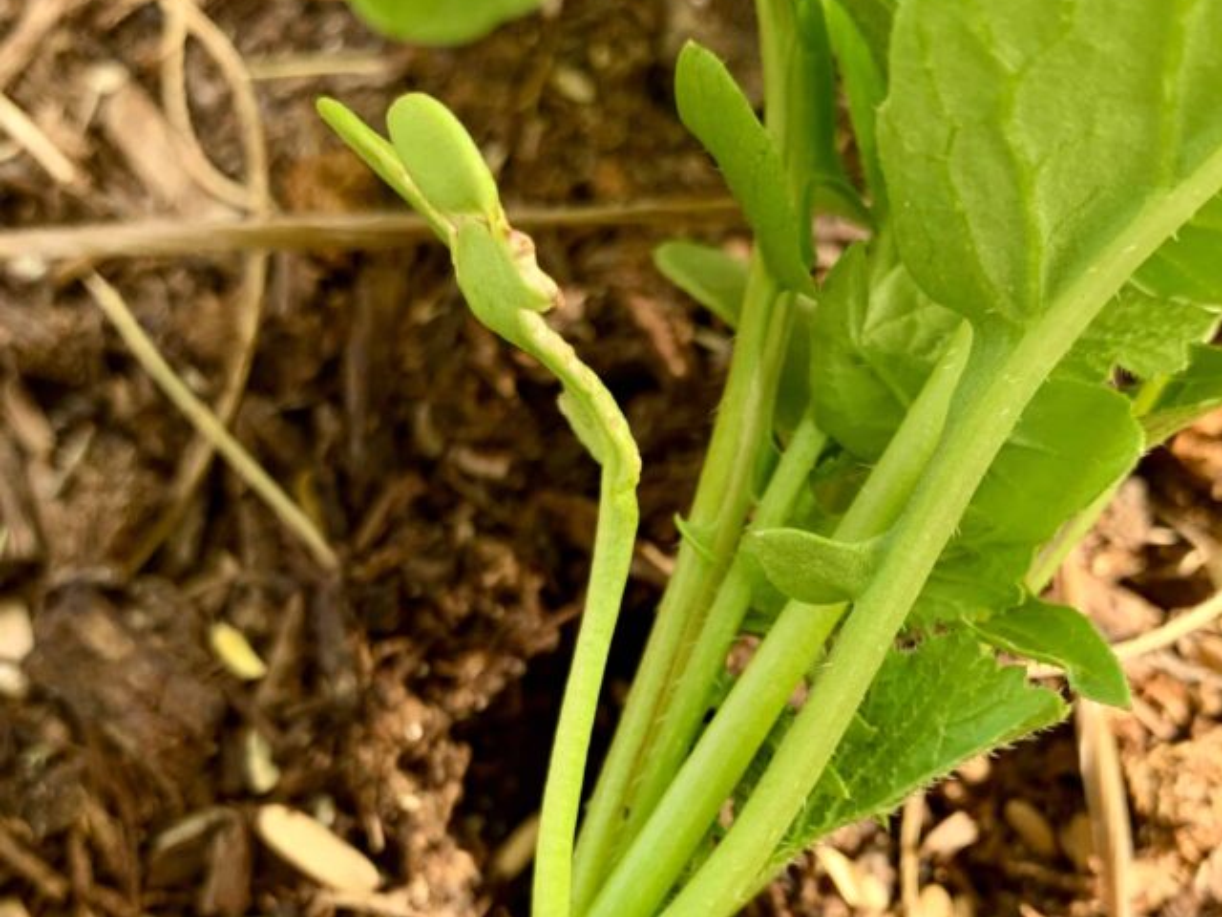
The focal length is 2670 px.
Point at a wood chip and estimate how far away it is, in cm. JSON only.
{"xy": [316, 851], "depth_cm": 21.4}
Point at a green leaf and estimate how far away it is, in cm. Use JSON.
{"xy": [919, 730], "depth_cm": 18.2}
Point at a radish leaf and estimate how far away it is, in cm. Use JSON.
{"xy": [741, 157], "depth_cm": 17.8}
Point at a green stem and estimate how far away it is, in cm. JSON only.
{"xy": [583, 660], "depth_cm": 18.2}
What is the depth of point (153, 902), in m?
0.215
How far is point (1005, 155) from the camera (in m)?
0.159
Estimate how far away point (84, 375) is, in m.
0.228
